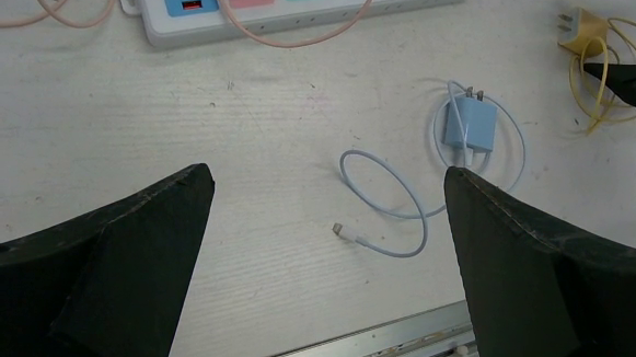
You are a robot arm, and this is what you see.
Operator: If someone wants the gripper to touch the yellow plug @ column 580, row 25, which way, left or right, should they move it in the camera's view?
Robot: right
Operator: Where would you grab the yellow plug, its left or right side, to pull it out toward the nearest side edge of the image?
Robot: right
